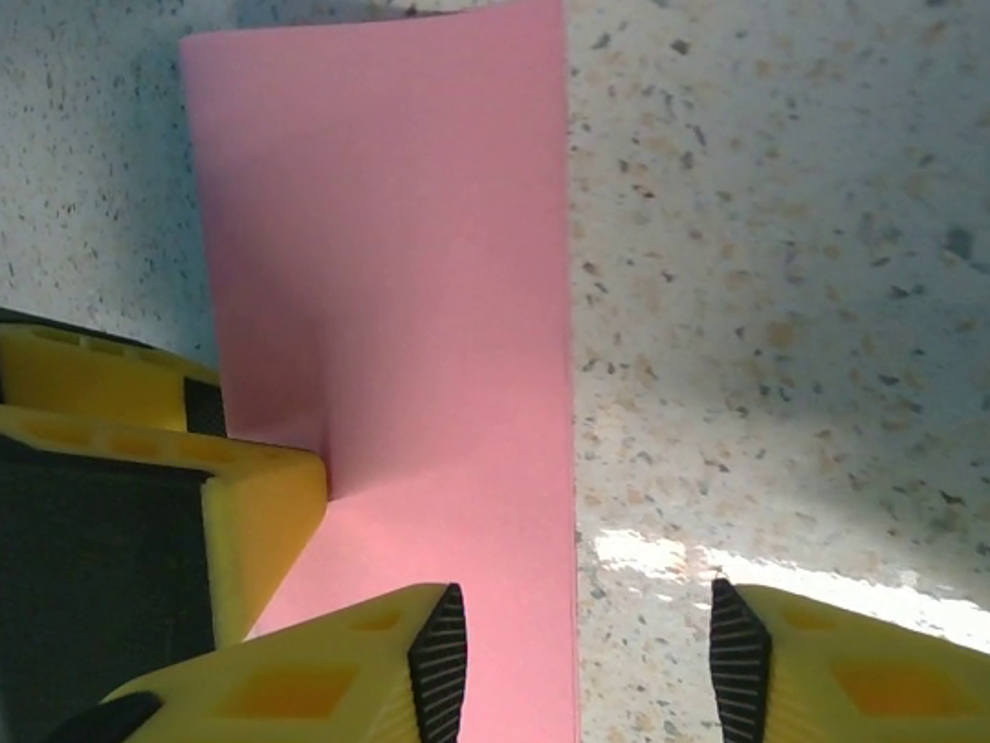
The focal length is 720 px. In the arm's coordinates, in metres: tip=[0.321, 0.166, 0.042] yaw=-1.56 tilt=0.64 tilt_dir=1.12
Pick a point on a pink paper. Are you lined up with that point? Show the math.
Pink paper: at (382, 171)
Spot straight below the gripper: (700, 525)
Error right in the picture ≈ -0.071 m
Error up in the picture ≈ 0.062 m
Picture right, in the arm's axes = (cos(yaw), sin(yaw)) = (cos(-1.56), sin(-1.56)) = (0.011, -1.000)
Picture up, in the arm's axes = (-sin(yaw), cos(yaw)) = (1.000, 0.011)
Move = error right · picture right + error up · picture up = -0.071 · (0.011, -1.000) + 0.062 · (1.000, 0.011) = (0.061, 0.072) m
Target = tip + move = (0.321, 0.166) + (0.061, 0.072) = (0.382, 0.238) m
Length of the move = √(0.061² + 0.072²) = 0.094 m
Lined up (within 0.02 m)? 0.094 ≥ 0.02, so no
